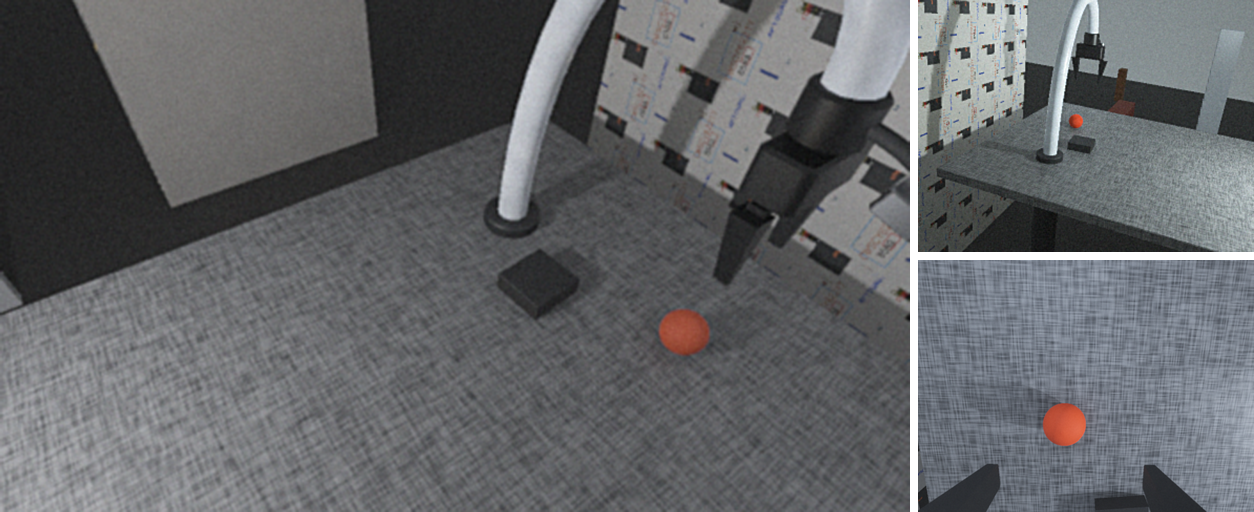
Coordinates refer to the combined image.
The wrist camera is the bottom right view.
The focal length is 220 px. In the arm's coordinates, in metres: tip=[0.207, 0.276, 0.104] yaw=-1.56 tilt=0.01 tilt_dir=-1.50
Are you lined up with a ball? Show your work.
Ball: pixel (1064, 424)
Spot straight below the gripper: (1080, 397)
Offset right in the picture ≈ -0.018 m
Offset up in the picture ≈ -0.021 m
Picture right, in the arm's axes = (cos(yaw), sin(yaw)) = (cos(-1.56), sin(-1.56)) = (0.011, -1.000)
Picture up, in the arm's axes = (-sin(yaw), cos(yaw)) = (1.000, 0.011)
Move = offset right × picture right + offset up × picture up = -0.018 × (0.011, -1.000) + (-0.021) × (1.000, 0.011) = (-0.021, 0.018) m
Target = tip + move = (0.207, 0.276) + (-0.021, 0.018) = (0.186, 0.294) m
Length of the move = √((-0.021)² + 0.018²) = 0.028 m
Lined up (within 0.02 m)? 0.028 ≥ 0.02, so no
